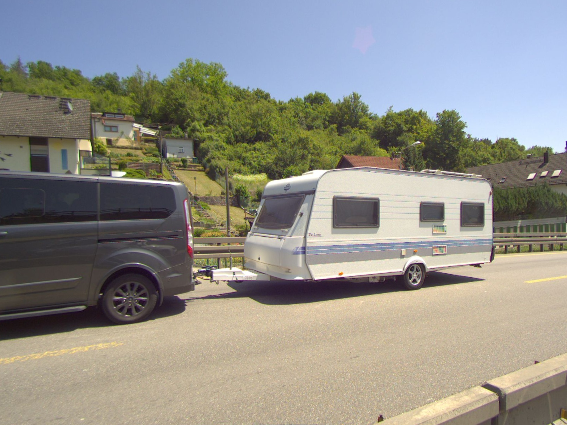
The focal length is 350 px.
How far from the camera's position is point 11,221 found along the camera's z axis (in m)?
4.36

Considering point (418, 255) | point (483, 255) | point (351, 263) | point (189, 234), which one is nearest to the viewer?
point (189, 234)

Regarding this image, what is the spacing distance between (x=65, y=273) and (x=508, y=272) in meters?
10.1

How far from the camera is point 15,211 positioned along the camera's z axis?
4.25 meters

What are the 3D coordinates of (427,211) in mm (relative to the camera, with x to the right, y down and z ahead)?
(3171, -27, 7586)

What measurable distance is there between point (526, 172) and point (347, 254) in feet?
185

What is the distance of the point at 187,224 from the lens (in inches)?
204

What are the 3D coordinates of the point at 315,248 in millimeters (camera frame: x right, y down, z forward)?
(629, 674, 6767)

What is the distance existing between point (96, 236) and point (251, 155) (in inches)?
2039

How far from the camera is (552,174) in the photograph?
47.2m

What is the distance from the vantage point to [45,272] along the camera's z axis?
434cm

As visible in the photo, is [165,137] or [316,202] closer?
[316,202]

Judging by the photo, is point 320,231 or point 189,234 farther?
point 320,231

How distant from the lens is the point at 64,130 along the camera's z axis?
29.1m

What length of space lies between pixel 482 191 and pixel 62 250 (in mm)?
8786

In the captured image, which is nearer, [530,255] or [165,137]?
[530,255]

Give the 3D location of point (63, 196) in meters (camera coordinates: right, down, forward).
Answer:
(-2.79, -0.20, 4.50)

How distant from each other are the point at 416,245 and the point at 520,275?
3701 mm

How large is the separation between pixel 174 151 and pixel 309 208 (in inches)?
2068

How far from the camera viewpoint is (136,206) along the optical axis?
5.04m

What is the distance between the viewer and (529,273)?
9.12 metres

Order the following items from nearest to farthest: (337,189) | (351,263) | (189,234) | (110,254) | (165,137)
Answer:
1. (110,254)
2. (189,234)
3. (351,263)
4. (337,189)
5. (165,137)

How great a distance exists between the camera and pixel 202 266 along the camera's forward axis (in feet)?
18.0
